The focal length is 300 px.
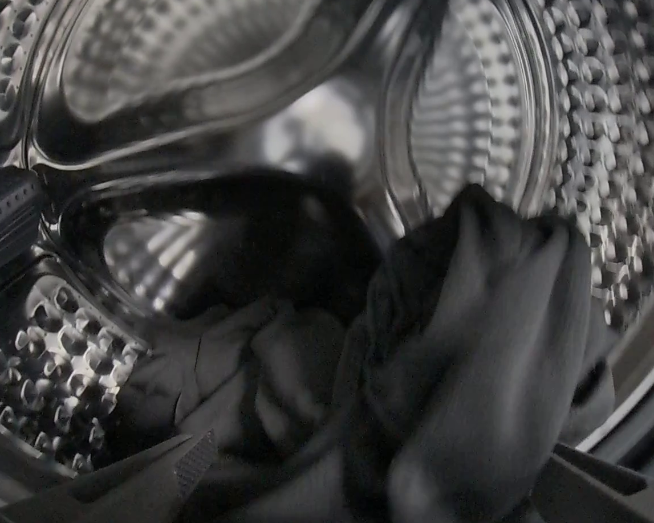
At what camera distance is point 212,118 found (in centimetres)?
19.8

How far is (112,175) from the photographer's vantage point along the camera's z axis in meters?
0.209

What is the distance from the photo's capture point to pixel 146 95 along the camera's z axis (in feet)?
0.621

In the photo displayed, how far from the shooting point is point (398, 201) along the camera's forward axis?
0.248 metres

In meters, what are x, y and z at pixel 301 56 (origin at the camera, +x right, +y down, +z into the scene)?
(-0.020, -0.145, 0.187)

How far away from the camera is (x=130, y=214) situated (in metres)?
0.231

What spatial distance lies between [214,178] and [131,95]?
0.306 feet

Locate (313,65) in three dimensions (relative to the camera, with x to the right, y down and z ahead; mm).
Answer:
(-12, -140, 191)

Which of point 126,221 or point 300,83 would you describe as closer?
point 300,83

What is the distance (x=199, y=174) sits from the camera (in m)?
0.220

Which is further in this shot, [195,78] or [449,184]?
[449,184]

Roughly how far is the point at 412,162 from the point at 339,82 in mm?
89

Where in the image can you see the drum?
(202, 19)

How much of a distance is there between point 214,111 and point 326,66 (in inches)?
3.38

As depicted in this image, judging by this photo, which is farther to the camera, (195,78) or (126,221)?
(126,221)

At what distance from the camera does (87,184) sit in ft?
0.680

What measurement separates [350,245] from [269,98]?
0.134 metres

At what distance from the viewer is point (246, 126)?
205 millimetres
